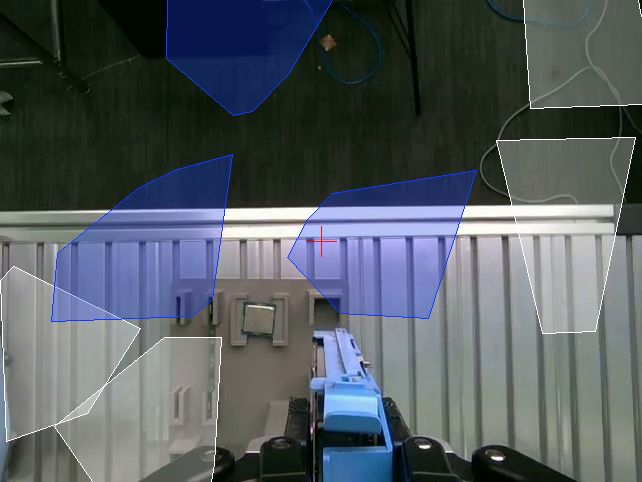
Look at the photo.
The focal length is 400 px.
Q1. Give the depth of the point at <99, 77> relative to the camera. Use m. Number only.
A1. 1.280

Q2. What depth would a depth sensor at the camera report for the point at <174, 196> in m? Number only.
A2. 1.279

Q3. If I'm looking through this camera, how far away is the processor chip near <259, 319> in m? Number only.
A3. 0.446

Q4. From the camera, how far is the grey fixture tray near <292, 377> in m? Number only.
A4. 0.457

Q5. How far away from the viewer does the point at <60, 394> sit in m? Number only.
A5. 0.455

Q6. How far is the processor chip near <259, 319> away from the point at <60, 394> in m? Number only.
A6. 0.249

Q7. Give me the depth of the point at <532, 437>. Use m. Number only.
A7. 0.475

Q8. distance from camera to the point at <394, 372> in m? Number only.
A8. 0.471

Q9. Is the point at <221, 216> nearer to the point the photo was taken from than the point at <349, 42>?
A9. Yes.

